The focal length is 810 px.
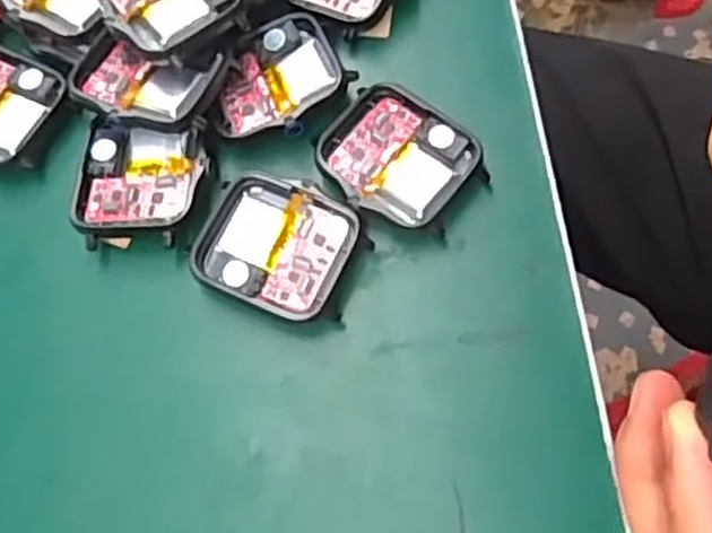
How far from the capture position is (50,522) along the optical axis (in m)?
0.224

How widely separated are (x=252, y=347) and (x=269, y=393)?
0.014 m

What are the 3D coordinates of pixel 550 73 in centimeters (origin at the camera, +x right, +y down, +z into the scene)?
(12.1, -11.9, 48.2)

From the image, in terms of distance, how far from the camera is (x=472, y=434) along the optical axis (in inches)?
8.73

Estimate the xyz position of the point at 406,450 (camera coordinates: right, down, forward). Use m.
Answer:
(0.014, 0.048, 0.223)

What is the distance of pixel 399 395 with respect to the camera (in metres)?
0.227

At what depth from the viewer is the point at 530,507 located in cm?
21.6

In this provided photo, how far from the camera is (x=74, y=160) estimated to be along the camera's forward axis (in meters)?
0.256

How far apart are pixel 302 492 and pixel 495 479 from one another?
5.1cm

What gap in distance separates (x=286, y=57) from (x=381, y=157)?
0.047 meters

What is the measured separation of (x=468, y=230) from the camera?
240mm

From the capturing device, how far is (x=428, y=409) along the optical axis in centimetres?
22.5

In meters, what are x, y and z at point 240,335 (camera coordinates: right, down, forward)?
(-0.032, 0.019, 0.238)

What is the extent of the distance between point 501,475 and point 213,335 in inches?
3.48

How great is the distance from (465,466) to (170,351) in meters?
0.088

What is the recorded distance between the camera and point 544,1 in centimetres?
110.1

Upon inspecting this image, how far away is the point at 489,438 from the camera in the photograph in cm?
22.1
